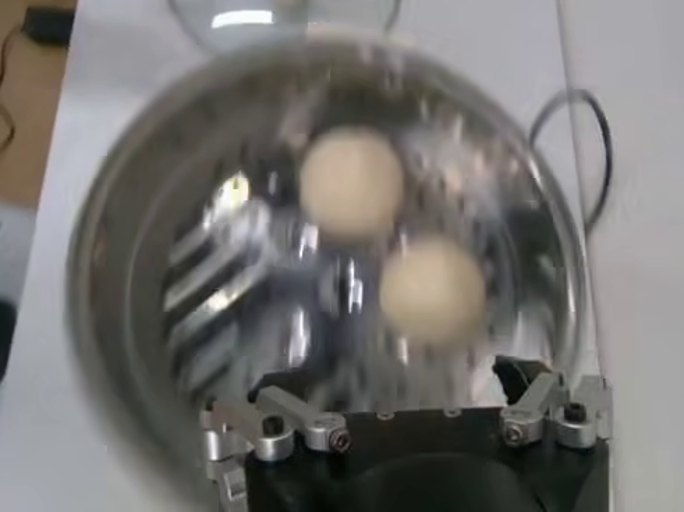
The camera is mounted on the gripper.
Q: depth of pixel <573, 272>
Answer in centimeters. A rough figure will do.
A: Approximately 28 cm.
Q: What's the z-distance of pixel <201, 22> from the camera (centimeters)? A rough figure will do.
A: 54 cm or so.
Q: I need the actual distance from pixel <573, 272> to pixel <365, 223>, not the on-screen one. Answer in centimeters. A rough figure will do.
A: About 14 cm apart.
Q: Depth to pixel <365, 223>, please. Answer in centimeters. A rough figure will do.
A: About 33 cm.
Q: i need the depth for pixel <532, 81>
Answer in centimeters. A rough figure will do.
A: It's about 58 cm away.
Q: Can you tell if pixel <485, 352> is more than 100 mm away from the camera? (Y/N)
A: Y
